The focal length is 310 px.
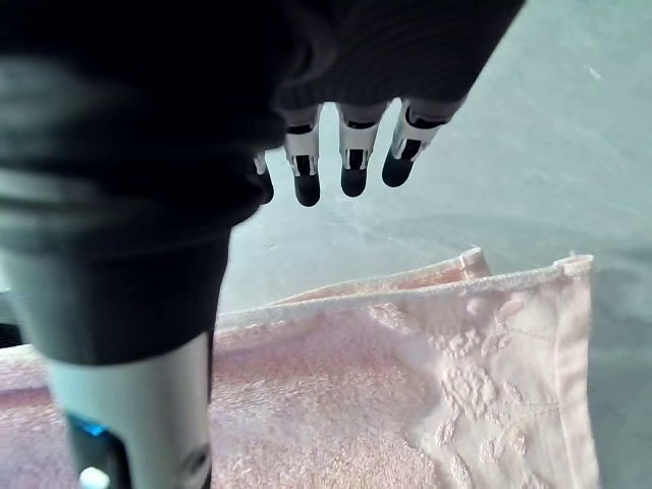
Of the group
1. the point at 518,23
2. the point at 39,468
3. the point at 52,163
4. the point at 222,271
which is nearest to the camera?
the point at 52,163

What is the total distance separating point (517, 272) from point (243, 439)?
256 mm

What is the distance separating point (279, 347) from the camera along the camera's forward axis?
228 millimetres

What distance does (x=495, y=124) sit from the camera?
0.926 ft

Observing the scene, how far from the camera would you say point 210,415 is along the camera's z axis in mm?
220

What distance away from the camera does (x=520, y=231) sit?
26.9cm

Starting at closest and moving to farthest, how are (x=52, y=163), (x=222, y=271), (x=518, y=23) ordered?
(x=52, y=163) < (x=222, y=271) < (x=518, y=23)

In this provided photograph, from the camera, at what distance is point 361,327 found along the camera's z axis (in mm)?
235

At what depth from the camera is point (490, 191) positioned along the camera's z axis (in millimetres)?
272

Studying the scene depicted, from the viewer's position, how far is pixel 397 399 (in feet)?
0.744

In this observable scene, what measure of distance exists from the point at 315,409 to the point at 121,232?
0.213 meters

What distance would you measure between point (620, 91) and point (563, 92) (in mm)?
68

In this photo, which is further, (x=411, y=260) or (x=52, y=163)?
(x=411, y=260)

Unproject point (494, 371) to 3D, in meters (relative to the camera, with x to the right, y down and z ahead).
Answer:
(0.135, 0.089, 0.235)

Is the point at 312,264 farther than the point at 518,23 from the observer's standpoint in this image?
No

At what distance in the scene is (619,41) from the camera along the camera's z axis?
31.1cm

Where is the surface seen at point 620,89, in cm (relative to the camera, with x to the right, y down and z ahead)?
(30.5, -16.7, 30.2)

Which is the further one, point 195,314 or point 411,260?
point 411,260

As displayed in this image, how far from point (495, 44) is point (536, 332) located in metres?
0.239

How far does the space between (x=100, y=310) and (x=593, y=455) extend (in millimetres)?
342

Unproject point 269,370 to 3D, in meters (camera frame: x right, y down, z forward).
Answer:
(-0.035, 0.085, 0.226)

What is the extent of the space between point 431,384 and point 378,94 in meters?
0.218

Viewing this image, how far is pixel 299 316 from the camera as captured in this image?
0.229 metres
